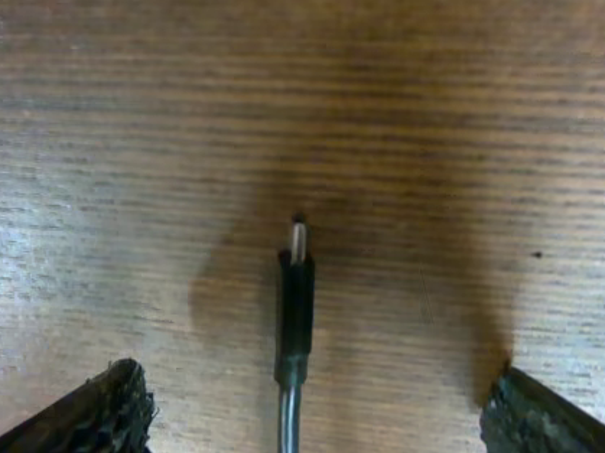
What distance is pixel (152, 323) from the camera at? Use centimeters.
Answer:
10.8
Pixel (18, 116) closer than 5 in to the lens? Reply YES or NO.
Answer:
YES.
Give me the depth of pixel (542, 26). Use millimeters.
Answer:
68
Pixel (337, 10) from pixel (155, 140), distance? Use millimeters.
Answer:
41
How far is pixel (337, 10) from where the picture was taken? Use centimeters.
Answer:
7.3
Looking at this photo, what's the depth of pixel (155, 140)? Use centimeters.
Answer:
8.9
